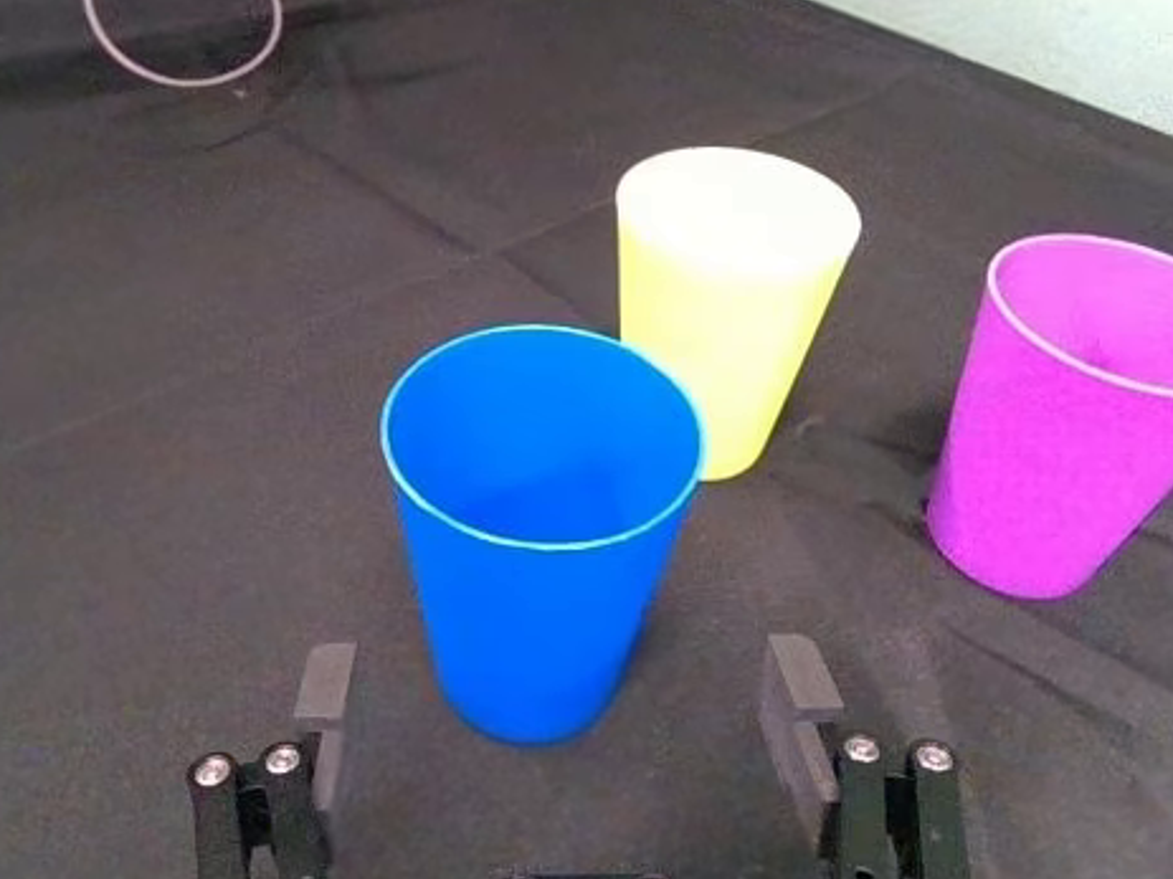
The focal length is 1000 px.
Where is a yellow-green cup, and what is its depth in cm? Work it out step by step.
Pixel: (738, 236)
Opposite edges: (618, 261), (810, 346)
Size in the image = sqrt((810 - 618)^2 + (346 - 261)^2) = 210 px
True size ≈ 5.5 cm
Depth = focal length * true size / size in the image = 1000 * 5.5 / 210 = 26.2 cm
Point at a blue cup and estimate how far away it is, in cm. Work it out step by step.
Pixel: (543, 449)
Opposite edges: (516, 328), (604, 708)
Size in the image = sqrt((604 - 516)^2 + (708 - 328)^2) = 390 px
True size ≈ 9.0 cm
Depth = focal length * true size / size in the image = 1000 * 9.0 / 390 = 23.1 cm
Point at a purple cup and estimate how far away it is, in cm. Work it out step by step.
Pixel: (1100, 449)
Opposite edges: (978, 315), (1166, 492)
Size in the image = sqrt((1166 - 978)^2 + (492 - 315)^2) = 258 px
True size ≈ 5.9 cm
Depth = focal length * true size / size in the image = 1000 * 5.9 / 258 = 22.9 cm
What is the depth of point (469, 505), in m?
0.24
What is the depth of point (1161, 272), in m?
0.25
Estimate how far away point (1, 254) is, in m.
0.38
